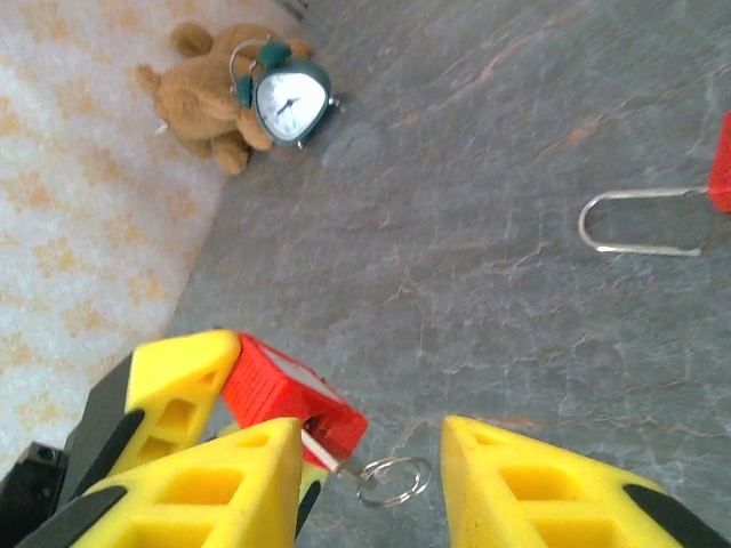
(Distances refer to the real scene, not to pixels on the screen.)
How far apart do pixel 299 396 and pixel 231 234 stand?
1.649 ft

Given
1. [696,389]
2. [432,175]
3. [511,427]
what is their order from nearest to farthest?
1. [696,389]
2. [511,427]
3. [432,175]

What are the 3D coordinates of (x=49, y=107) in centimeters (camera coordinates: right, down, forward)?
(-42.9, -21.8, 59.2)

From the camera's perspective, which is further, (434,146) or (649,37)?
(434,146)

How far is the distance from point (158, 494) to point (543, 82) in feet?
1.031

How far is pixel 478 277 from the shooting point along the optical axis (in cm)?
27.6

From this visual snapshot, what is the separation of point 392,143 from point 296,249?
144 millimetres

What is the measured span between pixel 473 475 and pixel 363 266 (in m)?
0.297

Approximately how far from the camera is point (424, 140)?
365 mm

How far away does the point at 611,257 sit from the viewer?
8.66 inches

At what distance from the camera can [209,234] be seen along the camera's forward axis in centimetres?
65.9

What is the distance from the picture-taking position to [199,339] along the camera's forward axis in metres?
0.152

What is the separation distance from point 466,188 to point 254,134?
37.1 centimetres

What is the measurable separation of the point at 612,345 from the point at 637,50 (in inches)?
6.73

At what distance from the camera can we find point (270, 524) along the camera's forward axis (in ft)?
0.223

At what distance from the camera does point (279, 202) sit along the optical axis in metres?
0.525

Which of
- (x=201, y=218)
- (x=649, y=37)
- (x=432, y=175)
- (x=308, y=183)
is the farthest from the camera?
(x=201, y=218)

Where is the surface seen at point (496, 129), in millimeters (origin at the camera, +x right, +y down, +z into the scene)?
(88, -98, 310)

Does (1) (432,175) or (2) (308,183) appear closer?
(1) (432,175)

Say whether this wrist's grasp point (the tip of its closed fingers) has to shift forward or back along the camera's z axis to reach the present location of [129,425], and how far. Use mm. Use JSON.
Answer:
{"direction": "forward", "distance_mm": 40}

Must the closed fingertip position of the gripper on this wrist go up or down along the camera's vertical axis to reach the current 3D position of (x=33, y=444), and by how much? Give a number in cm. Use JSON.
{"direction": "down", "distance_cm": 3.1}

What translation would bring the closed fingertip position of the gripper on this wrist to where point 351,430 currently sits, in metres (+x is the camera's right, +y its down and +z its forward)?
(-0.007, 0.017, 0.052)

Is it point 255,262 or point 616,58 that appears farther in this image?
point 255,262

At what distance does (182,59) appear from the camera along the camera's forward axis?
26.90 inches

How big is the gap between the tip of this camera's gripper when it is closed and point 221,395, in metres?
0.074

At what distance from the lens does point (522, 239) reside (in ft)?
0.860

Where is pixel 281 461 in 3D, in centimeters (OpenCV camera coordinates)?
(-1.5, 3.2, 7.5)
